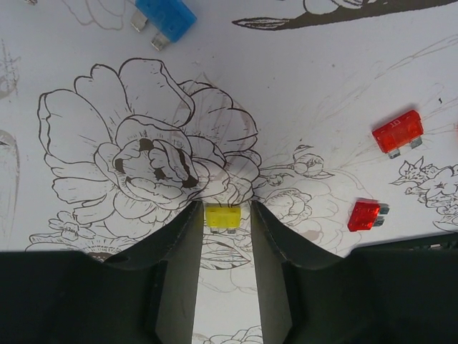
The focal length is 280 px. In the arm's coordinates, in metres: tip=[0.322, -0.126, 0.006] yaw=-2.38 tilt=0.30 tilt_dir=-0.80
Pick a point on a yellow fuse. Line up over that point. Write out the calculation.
Yellow fuse: at (222, 216)
Where the gripper would land: (217, 205)
Gap right in the image ≈ 0.002 m
Gap up in the image ≈ -0.005 m
Image right, in the arm's axes = (cos(yaw), sin(yaw)) = (cos(-2.38), sin(-2.38)) = (-0.724, -0.690)
Image up, in the arm's axes = (-sin(yaw), cos(yaw)) = (0.690, -0.724)
Move = gap right × image right + gap up × image up = 0.002 × (-0.724, -0.690) + (-0.005) × (0.690, -0.724) = (-0.005, 0.002) m
Goal = tip + move = (0.322, -0.126) + (-0.005, 0.002) = (0.317, -0.124) m
Distance to move = √((-0.005)² + 0.002²) = 0.005 m
Lined up to begin with (within 0.02 m)? 0.005 < 0.02, so yes
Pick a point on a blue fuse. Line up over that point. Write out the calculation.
Blue fuse: at (172, 18)
Where the gripper would land: (217, 205)
Gap right in the image ≈ -0.013 m
Gap up in the image ≈ 0.089 m
Image right, in the arm's axes = (cos(yaw), sin(yaw)) = (cos(-2.38), sin(-2.38)) = (-0.724, -0.690)
Image up, in the arm's axes = (-sin(yaw), cos(yaw)) = (0.690, -0.724)
Move = gap right × image right + gap up × image up = -0.013 × (-0.724, -0.690) + 0.089 × (0.690, -0.724) = (0.071, -0.055) m
Goal = tip + move = (0.322, -0.126) + (0.071, -0.055) = (0.393, -0.181) m
Distance to move = √(0.071² + (-0.055)²) = 0.090 m
Lined up to begin with (within 0.02 m)? 0.090 ≥ 0.02, so no
